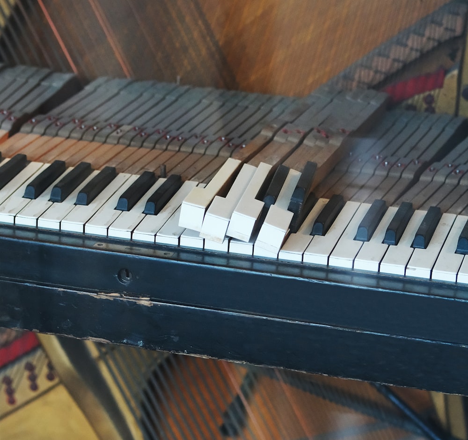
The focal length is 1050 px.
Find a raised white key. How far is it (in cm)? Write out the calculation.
Pixel: (277, 219)
Edges: (263, 256), (296, 170)
Apparent size = √((296 − 263)² + (256 − 170)²) = 92 px
Physical size ≈ 8.6 cm
Depth = focal length × physical size / apparent size = 1050 × 8.6 / 92 = 98.2 cm
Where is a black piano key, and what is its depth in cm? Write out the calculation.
Pixel: (303, 186)
Edges: (292, 212), (313, 162)
Apparent size = √((313 − 292)² + (212 − 162)²) = 54 px
Physical size ≈ 5.3 cm
Depth = focal length × physical size / apparent size = 1050 × 5.3 / 54 = 103.1 cm
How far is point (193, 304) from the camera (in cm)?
102.2
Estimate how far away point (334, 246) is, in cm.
99.7
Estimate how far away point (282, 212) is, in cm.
99.2
